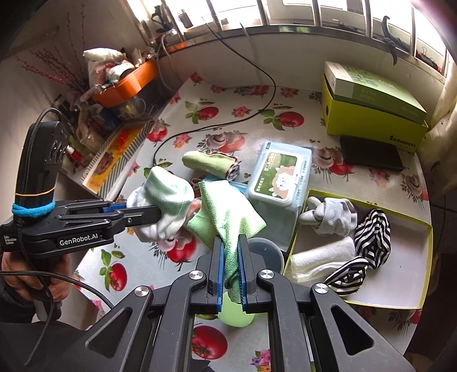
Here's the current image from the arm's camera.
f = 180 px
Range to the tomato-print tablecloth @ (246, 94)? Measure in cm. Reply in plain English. The estimated depth of the tomato-print tablecloth @ (246, 94) from the camera is 49.9 cm.
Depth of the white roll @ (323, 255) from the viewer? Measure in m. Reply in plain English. The depth of the white roll @ (323, 255) is 0.211 m.
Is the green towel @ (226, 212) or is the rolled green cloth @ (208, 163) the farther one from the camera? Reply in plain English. Between the rolled green cloth @ (208, 163) and the green towel @ (226, 212), the one that lies farther from the camera is the rolled green cloth.
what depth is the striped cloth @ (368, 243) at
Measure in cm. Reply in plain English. The striped cloth @ (368, 243) lies at roughly 19.3 cm from the camera.
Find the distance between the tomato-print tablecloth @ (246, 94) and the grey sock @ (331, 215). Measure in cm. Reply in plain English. A string stretched from the tomato-print tablecloth @ (246, 94) to the grey sock @ (331, 215) would measure 45.8 cm.
